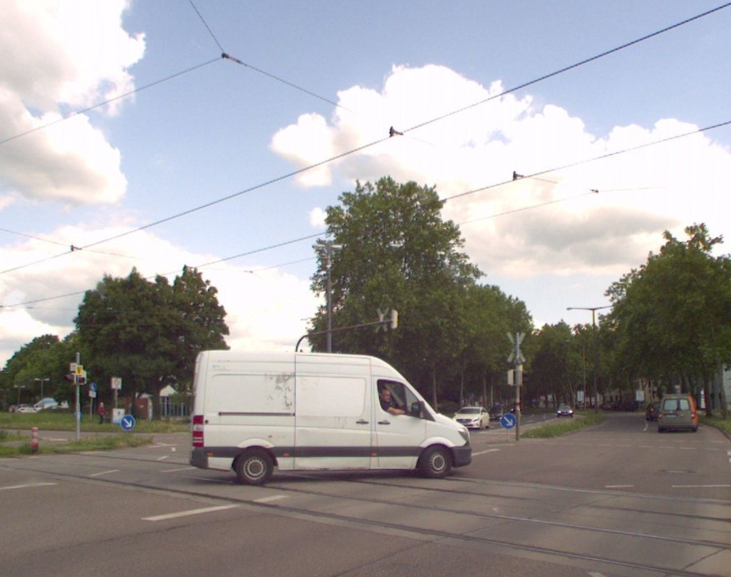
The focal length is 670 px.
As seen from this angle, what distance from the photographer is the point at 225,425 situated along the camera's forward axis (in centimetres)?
1255

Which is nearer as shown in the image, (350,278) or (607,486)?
(607,486)

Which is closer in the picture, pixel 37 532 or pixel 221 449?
pixel 37 532

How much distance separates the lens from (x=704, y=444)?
73.4ft

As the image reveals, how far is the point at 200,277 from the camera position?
59.8m

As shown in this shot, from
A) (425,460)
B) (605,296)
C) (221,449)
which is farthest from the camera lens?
(605,296)

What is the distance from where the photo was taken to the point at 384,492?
11173mm

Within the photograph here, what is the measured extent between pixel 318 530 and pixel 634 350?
200 ft

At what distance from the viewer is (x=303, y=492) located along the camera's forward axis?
11211 mm

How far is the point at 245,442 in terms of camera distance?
41.2ft

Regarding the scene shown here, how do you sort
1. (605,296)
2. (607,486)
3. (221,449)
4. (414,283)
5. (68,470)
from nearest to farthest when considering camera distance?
1. (607,486)
2. (221,449)
3. (68,470)
4. (414,283)
5. (605,296)

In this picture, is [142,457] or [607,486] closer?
[607,486]

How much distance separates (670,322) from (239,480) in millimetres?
38253

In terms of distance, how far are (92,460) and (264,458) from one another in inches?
332

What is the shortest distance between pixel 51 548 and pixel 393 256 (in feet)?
139

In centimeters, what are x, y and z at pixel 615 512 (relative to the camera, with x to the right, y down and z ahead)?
(343, 303, 879)

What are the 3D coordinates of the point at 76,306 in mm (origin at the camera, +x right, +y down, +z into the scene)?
(-23132, 1716, 55251)

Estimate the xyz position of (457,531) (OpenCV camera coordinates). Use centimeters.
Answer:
(108, 284, 763)

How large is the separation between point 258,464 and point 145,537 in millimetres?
5534

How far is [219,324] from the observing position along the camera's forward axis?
191 feet

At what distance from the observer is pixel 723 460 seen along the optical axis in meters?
16.3

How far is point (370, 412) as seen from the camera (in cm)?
1326

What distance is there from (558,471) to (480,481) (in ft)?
7.78
